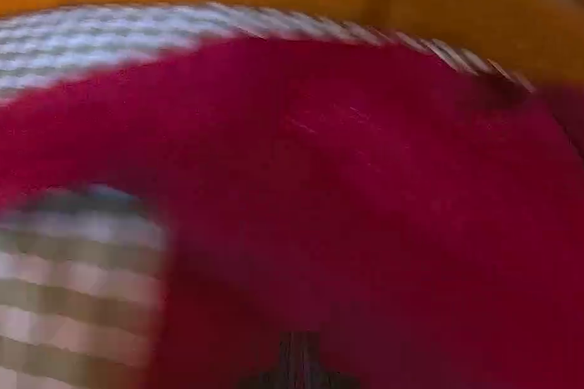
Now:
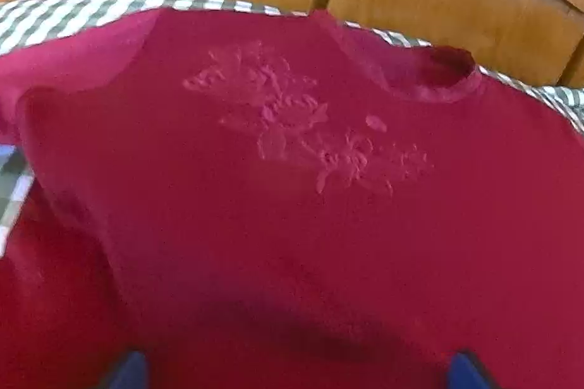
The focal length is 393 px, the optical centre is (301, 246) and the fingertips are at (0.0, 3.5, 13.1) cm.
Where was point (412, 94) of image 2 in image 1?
[476, 123]
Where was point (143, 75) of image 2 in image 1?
[238, 114]
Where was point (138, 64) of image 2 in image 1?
[228, 99]
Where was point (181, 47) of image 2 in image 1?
[266, 80]
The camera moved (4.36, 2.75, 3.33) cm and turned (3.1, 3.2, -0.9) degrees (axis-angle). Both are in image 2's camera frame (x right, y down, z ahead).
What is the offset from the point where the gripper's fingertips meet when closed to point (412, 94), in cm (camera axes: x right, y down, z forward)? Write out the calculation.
Same point in image 1: (476, 123)
Lens distortion: large, but it mostly cancels out here
Corrected for the turn = (476, 123) rotated by (-3.1, -3.2, 0.9) degrees = (450, 151)
Shift in y = 151 - 94 = 57 px
Pixels from centre = 151 - 246 = -95 px
Depth = (focal length · move down - pixels from centre · move ahead) / shift = (393 · 2.75 - (-95) · 3.33) / 57 = (1080.75 - (-316.35)) / 57 = 1397.1 / 57 = 24.5 cm
Right of the camera ≈ 7.6 cm
Down from the camera ≈ -10.4 cm
From the fingertips = (right, down, depth) - fingertips = (7.6, -10.4, 24.5) - (0.0, 3.5, 13.1) = (7.6, -13.9, 11.4) cm
Between the fingers? no
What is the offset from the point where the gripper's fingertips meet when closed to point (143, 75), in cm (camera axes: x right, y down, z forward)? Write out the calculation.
Same point in image 1: (238, 114)
Lens distortion: too large to triangulate
Depth by eye ≈ 20.4 cm
Right of the camera ≈ -9.4 cm
Down from the camera ≈ -10.2 cm
From the fingertips = (right, down, depth) - fingertips = (-9.4, -10.2, 20.4) - (0.0, 3.5, 13.1) = (-9.4, -13.7, 7.3) cm
Between the fingers? no
